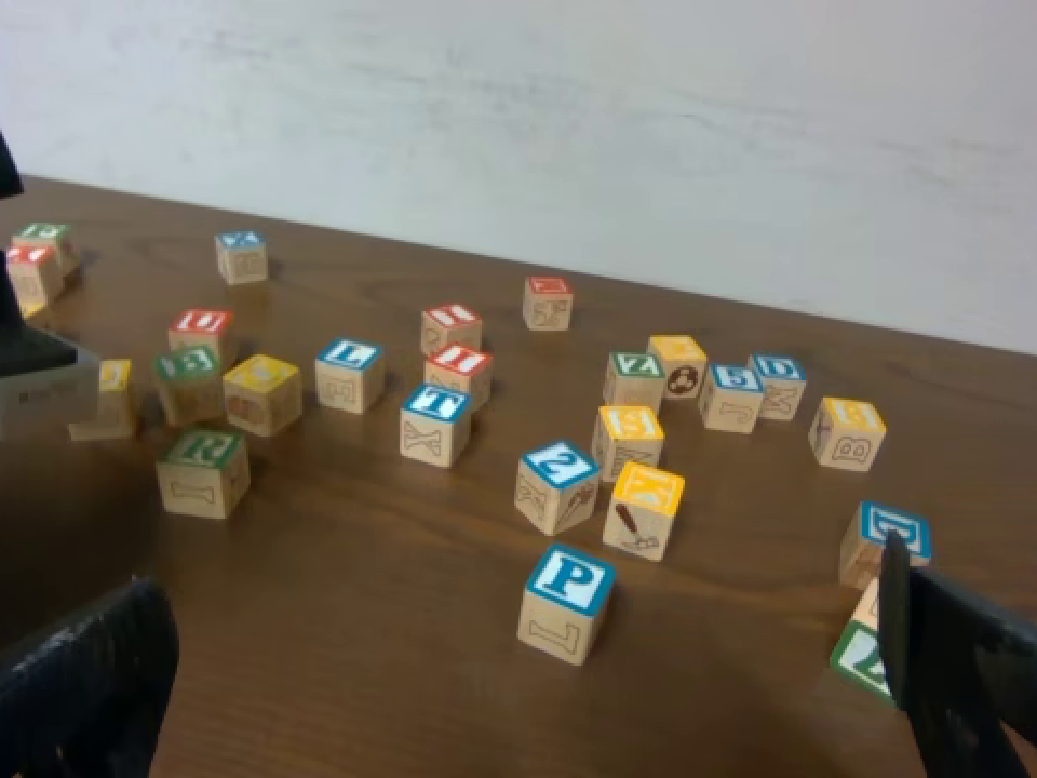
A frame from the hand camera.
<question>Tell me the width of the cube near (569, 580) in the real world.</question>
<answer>32 mm</answer>
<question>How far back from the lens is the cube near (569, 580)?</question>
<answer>278 mm</answer>
